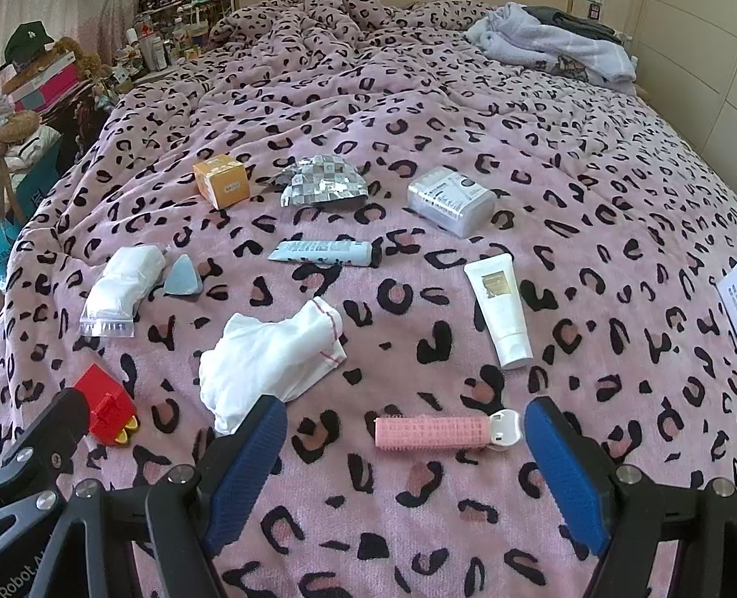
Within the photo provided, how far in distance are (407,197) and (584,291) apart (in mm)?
219

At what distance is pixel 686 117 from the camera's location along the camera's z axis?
1.005 metres

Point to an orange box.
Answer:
(221, 181)

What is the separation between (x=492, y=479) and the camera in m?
0.239

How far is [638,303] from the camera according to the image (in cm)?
31.1

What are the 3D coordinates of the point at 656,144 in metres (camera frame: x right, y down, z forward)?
(0.633, -0.351, 0.568)

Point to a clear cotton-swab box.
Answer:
[450,201]

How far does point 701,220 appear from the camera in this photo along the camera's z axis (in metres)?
0.392

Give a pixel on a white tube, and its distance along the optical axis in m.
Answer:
(500, 307), 0.299 m

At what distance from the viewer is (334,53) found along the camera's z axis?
0.763 m

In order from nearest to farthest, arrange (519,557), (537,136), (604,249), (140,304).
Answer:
(519,557), (140,304), (604,249), (537,136)

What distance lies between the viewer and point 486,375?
0.289 metres

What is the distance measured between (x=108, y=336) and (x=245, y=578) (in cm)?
26.4

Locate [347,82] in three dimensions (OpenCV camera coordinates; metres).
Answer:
(-0.050, -0.424, 0.626)

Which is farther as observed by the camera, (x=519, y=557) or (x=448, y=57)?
(x=448, y=57)

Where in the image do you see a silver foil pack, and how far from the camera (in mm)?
(322, 181), 393 mm

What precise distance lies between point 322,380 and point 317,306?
0.200 ft

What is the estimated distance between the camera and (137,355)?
11.83 inches

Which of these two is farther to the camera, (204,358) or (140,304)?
(140,304)

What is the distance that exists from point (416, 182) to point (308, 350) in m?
0.228

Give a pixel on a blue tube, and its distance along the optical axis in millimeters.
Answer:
(325, 252), 352 millimeters

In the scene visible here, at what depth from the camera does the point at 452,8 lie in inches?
38.20

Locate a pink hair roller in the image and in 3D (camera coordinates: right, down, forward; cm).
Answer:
[432,432], at (4.4, 9.5, 24.4)
